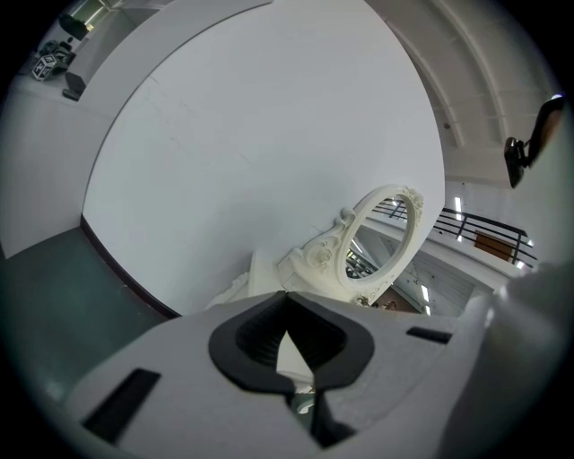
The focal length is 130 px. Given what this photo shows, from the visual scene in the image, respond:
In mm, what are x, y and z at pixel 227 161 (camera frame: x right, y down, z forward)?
(-222, -252, 453)

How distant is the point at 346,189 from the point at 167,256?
885mm

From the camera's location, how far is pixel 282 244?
1.927ft

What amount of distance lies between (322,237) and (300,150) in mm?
378

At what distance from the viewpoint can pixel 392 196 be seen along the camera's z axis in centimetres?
60.3

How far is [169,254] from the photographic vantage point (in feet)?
1.64

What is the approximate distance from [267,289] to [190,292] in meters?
0.49

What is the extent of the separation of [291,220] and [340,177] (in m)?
0.29

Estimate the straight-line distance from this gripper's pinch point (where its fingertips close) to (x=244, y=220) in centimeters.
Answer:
46.2

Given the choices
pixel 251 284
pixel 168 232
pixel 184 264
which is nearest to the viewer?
pixel 251 284

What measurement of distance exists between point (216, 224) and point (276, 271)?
0.32 m

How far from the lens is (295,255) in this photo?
58.2cm

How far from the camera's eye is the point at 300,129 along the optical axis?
1.516ft

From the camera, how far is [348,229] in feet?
1.89

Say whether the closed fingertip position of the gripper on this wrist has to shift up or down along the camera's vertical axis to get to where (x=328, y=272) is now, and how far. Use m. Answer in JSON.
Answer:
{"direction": "down", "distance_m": 0.161}

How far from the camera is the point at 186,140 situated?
0.40m

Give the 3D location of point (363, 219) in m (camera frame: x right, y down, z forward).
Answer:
(0.355, -0.044, 0.574)

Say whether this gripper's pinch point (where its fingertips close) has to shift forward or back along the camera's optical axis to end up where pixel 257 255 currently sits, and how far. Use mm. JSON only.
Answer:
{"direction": "forward", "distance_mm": 437}

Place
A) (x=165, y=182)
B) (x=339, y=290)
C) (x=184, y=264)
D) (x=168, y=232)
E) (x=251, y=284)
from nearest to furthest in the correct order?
(x=251, y=284)
(x=165, y=182)
(x=168, y=232)
(x=184, y=264)
(x=339, y=290)

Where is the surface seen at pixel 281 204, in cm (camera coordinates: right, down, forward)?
(-2.2, -9.6, 53.7)

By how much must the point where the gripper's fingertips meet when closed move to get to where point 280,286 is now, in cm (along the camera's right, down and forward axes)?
(-3.2, 16.0, 36.4)

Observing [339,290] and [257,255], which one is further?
[339,290]

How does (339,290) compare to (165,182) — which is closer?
(165,182)

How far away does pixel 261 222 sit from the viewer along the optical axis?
0.54 metres

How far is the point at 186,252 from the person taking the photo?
1.690ft

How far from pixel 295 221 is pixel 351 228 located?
0.25m
